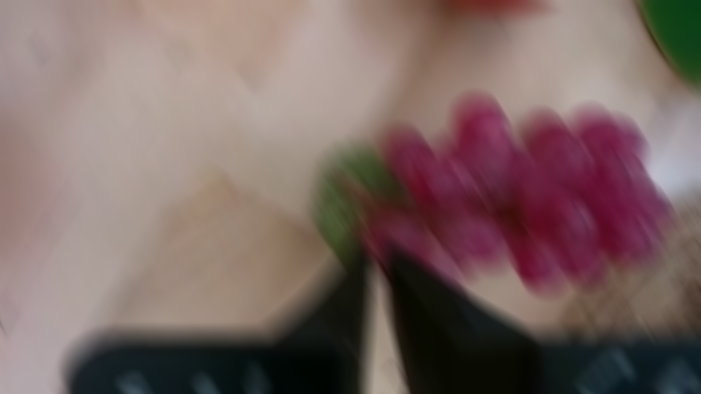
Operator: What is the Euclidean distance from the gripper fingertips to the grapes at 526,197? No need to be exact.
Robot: 2 in
